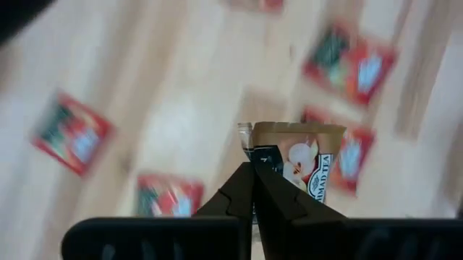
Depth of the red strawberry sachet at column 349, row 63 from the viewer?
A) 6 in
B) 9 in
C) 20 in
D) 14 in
B
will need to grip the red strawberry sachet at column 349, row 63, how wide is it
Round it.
3 in
